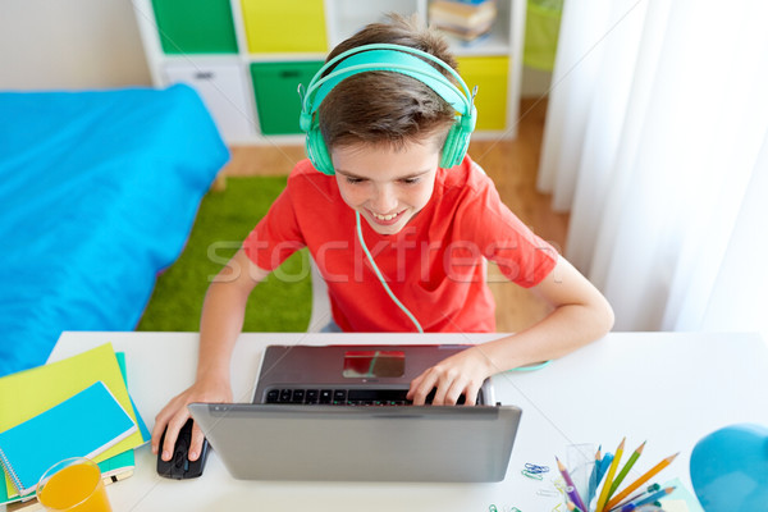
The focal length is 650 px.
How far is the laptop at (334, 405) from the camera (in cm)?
71.2
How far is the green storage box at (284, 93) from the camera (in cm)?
263.9
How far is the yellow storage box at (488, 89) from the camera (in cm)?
258.4
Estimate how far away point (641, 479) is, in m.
0.65
